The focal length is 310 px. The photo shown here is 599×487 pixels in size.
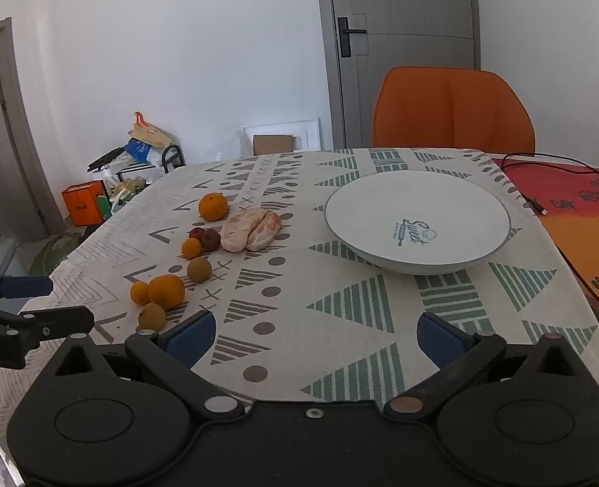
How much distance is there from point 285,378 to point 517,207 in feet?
1.163

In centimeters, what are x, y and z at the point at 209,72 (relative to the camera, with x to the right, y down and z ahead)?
(-54.4, -100.7, 163.2)

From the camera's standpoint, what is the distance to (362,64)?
1.493 metres

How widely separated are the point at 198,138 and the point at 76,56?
126.2 centimetres

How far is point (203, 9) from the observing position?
1403mm

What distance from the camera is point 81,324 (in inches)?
6.68

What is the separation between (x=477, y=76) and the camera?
0.708 meters

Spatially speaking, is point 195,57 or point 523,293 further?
point 195,57

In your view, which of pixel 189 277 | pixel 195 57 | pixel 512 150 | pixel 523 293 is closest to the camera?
pixel 523 293

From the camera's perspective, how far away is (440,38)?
1327mm

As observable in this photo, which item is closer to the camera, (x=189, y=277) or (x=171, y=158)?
(x=189, y=277)

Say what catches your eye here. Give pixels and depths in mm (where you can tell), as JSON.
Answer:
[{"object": "empty white bowl", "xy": [417, 221], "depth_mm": 359}, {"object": "cable", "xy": [584, 282]}]

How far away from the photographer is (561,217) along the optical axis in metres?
0.339

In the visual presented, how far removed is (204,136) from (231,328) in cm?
185.3

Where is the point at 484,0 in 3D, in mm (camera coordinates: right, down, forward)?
(944, -1270, 1061)

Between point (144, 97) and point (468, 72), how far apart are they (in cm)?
188.9

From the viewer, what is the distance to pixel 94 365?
0.063 meters

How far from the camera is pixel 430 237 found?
33.0 cm
